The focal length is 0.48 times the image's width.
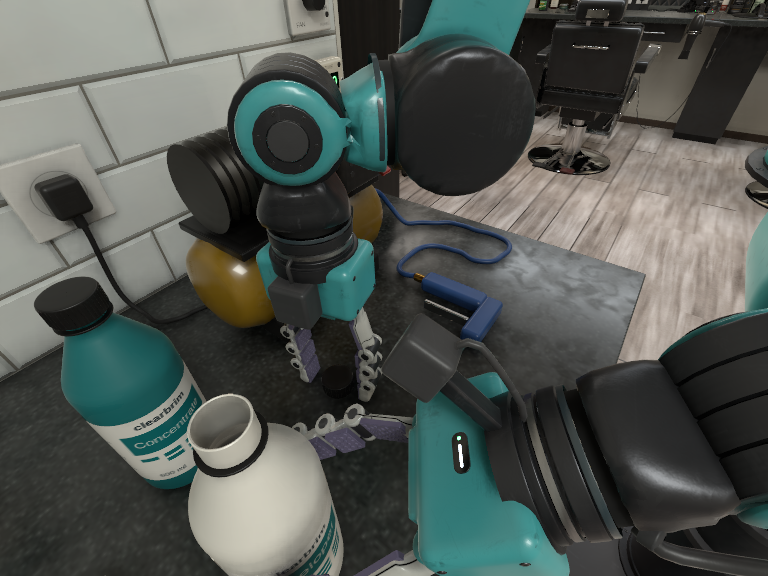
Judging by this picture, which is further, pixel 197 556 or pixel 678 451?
pixel 197 556

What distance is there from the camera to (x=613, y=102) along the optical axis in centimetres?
251.9

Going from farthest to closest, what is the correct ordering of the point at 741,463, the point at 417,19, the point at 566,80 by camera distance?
the point at 566,80
the point at 417,19
the point at 741,463

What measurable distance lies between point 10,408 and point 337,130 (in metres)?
0.470

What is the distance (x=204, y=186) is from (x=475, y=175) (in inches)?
10.05

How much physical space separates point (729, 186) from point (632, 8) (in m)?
1.801

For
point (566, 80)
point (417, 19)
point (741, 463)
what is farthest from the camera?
point (566, 80)

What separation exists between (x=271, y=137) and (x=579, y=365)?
1.300ft

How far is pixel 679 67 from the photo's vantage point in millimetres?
3268

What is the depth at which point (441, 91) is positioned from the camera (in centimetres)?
20.0

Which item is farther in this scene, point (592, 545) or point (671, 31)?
point (671, 31)

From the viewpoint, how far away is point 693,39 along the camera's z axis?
2.720m

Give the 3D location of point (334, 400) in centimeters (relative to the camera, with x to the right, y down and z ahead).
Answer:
(-5.2, 11.9, 40.3)

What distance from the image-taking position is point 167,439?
29.5 centimetres

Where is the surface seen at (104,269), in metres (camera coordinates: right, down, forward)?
(-0.339, -0.022, 0.462)

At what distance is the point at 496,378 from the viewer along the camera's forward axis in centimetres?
19.3

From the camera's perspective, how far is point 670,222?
229.6cm

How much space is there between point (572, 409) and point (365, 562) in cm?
22.8

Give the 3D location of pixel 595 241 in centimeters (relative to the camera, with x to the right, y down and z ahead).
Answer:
(120.1, -26.4, 216.2)

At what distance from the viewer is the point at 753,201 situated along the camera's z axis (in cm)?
246.4

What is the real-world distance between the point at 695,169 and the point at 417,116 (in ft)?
11.820

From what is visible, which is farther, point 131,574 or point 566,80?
point 566,80

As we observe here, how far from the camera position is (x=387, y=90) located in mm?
213
